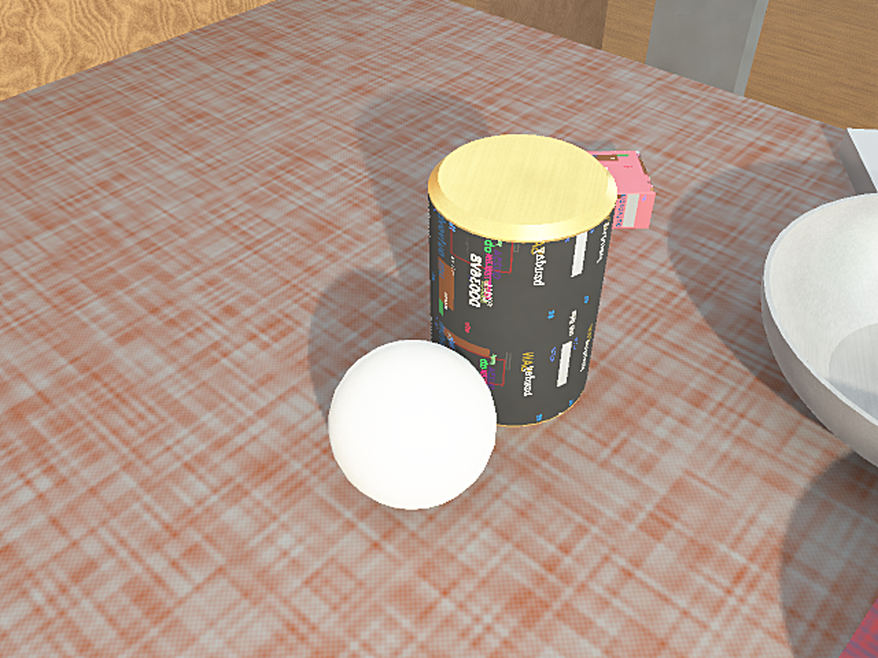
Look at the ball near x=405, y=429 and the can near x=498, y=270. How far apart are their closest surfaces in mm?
4 millimeters
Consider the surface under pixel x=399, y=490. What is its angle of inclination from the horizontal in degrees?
89°
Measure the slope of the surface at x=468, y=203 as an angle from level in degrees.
1°
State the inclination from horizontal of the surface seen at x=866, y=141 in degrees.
0°
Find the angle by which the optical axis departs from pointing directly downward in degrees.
48°
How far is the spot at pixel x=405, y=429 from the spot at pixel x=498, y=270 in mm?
68 millimeters
